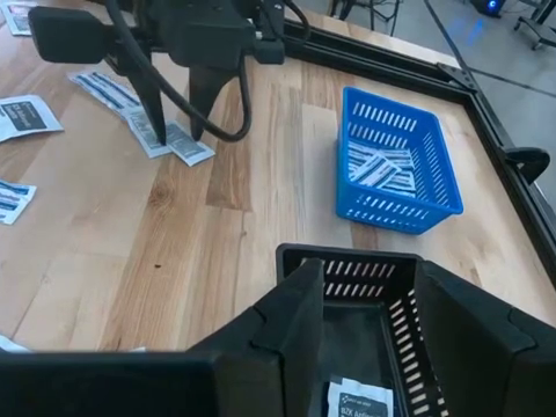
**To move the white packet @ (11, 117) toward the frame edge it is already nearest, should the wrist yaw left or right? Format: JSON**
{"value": "right"}

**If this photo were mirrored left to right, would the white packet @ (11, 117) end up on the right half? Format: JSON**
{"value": "yes"}

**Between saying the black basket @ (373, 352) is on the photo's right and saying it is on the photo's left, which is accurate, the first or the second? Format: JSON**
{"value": "the first"}

